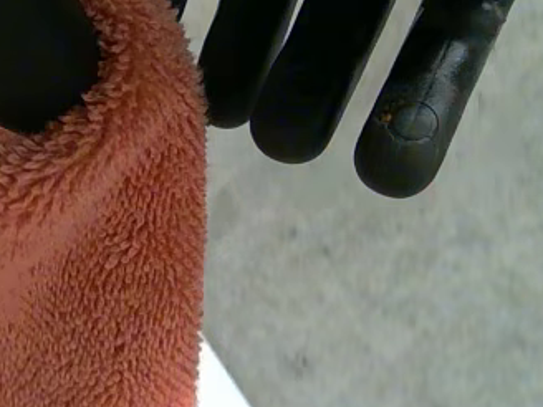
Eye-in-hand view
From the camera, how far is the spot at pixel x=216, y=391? Close to 668 millimetres.
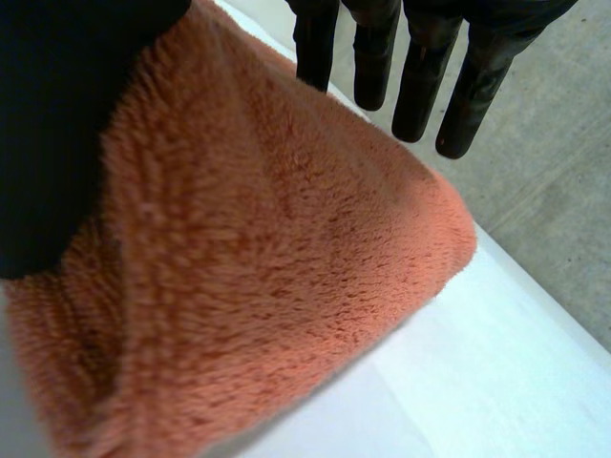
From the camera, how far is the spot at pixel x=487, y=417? Close to 171 millimetres.
